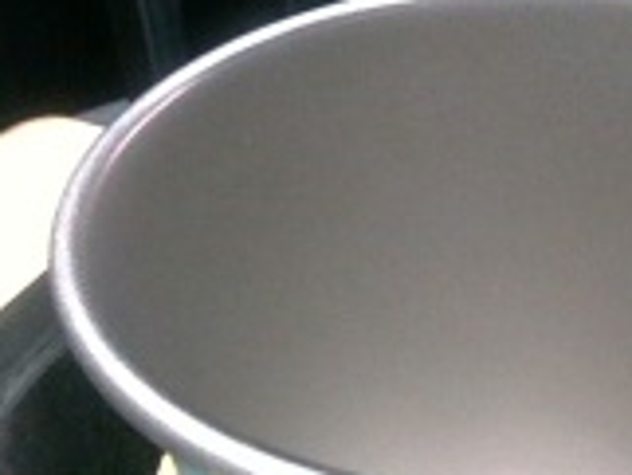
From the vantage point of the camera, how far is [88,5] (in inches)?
59.86

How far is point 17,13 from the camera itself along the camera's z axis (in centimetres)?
142.7

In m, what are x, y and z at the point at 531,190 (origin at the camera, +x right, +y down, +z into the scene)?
(0.030, -0.006, 0.114)

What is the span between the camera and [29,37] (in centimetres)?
145.5

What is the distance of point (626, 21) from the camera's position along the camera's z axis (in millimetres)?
102

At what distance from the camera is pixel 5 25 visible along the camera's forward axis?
141.7 cm

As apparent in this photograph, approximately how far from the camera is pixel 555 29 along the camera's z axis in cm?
10.7

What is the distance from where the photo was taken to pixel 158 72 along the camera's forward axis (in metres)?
1.521

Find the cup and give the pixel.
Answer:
(551, 308)

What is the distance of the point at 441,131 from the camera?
0.369 feet

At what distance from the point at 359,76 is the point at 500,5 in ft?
0.069

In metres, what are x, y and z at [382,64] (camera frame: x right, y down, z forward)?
(0.009, -0.022, 0.108)
